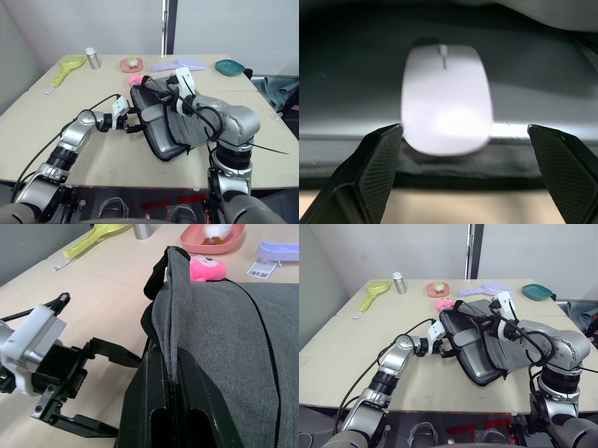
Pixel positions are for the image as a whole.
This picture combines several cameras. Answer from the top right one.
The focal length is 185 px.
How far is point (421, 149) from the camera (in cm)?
9.9
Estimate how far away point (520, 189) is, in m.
0.110
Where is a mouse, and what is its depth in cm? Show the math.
Position in the image: (445, 98)
Endpoints: (401, 99), (491, 99)
Span in pixels = 491 - 401 = 90 px
Physical span: about 5.4 cm
Depth = focal length * physical span / span in pixels = 185 * 5.4 / 90 = 11.1 cm
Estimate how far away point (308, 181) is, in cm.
9.8
